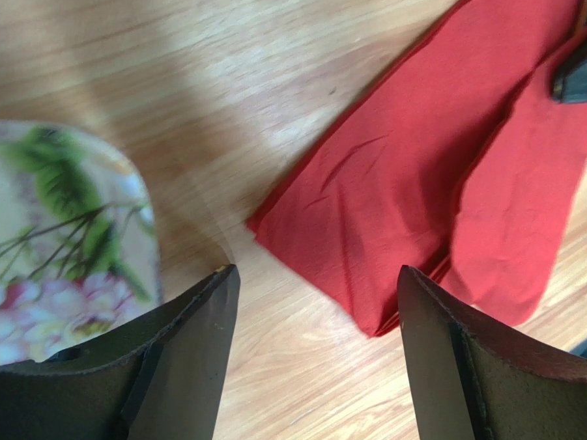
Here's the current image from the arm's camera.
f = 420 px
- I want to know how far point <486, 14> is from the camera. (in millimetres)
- I'd estimate 148 millimetres.
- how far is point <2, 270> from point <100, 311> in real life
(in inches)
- ~1.1 inches
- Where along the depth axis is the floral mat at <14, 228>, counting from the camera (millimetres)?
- Approximately 116 millimetres.
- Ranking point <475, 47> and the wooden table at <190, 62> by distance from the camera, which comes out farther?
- It's point <475, 47>.
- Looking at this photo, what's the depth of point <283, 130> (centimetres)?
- 13.9 centimetres or so.
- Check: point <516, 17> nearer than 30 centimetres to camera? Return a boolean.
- True
